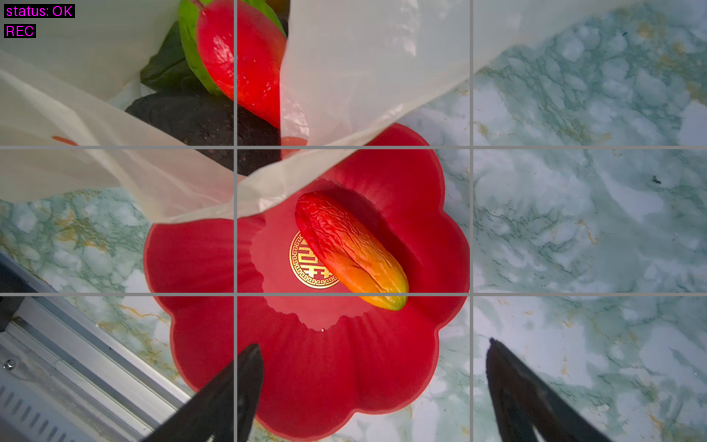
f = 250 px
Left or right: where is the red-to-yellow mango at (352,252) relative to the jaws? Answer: left
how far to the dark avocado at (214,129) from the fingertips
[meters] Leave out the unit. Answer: 0.149
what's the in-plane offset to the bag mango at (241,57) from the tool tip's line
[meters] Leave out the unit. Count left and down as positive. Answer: [0.066, -0.098]
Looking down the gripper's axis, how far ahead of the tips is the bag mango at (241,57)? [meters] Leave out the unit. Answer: 0.087
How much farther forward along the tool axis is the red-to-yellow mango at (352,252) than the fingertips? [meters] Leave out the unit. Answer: 0.102
